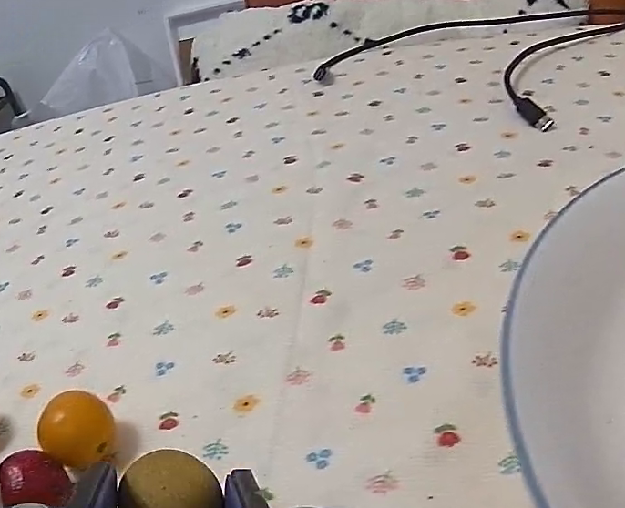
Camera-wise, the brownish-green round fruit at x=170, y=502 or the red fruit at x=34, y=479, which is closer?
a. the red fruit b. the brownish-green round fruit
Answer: b
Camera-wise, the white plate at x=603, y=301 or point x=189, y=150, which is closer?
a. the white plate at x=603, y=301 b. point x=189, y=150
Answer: a
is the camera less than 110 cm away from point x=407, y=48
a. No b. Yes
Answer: b
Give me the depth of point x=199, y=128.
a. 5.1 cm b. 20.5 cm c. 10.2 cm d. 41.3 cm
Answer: d
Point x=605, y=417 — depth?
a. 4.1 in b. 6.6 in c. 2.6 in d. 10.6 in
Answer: b
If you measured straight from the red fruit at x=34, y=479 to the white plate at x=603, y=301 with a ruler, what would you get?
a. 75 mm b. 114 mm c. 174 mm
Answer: c
